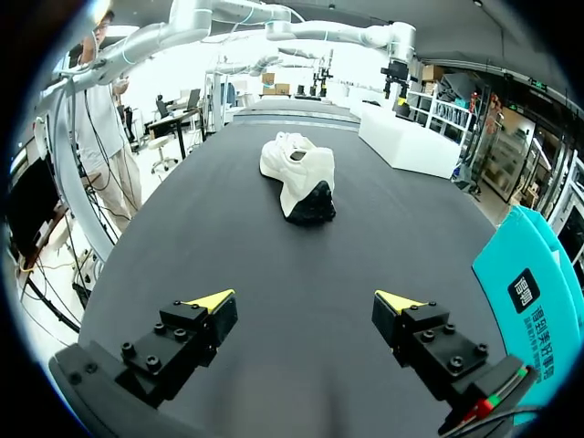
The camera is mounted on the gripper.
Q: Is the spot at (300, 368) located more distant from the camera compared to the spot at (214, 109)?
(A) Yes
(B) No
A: B
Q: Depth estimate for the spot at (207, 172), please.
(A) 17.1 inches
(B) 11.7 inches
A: A
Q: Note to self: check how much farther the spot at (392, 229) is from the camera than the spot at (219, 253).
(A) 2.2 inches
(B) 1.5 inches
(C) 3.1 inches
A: C
